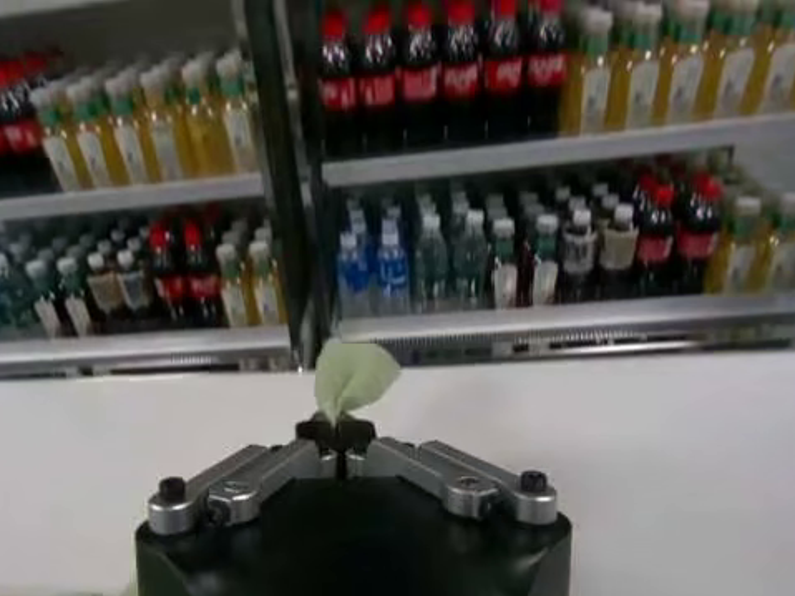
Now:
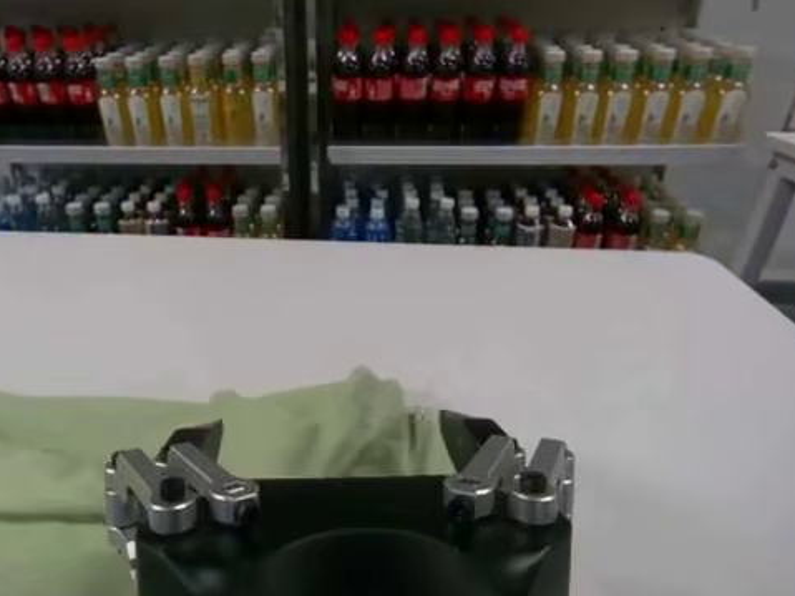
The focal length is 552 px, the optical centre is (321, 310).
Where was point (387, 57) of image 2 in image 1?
[383, 48]
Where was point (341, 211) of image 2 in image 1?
[346, 241]
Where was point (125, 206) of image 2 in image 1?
[92, 260]
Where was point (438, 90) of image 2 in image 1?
[452, 82]
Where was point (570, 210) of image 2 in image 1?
[629, 210]
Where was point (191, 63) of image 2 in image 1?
[145, 85]
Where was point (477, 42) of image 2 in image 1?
[494, 16]
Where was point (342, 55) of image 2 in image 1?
[328, 53]
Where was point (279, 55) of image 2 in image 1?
[247, 61]
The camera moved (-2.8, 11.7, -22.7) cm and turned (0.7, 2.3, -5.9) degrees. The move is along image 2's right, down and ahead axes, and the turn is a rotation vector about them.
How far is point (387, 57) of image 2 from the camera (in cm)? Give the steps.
Match in image 1: (383, 48)
Lens distortion: small
Without the rotation = (383, 48) rotated by (-0.7, -2.3, 5.9) degrees = (386, 64)
Shift in y = 64 - 57 = 7 px, too small to triangulate
Estimated depth ≈ 117.9 cm
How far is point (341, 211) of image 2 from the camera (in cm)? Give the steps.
Match in image 1: (346, 241)
Lens distortion: small
Without the rotation = (346, 241) rotated by (-0.7, -2.3, 5.9) degrees = (330, 250)
Shift in y = 250 - 211 = 39 px
Pixels from centre = 250 - 310 = -60 px
Depth = (focal length * move down - pixels from centre * move ahead) / shift = (552 * 11.7 - (-60) * (-22.7)) / 39 = (6458.4 - 1362) / 39 = 5096.4 / 39 = 130.7 cm
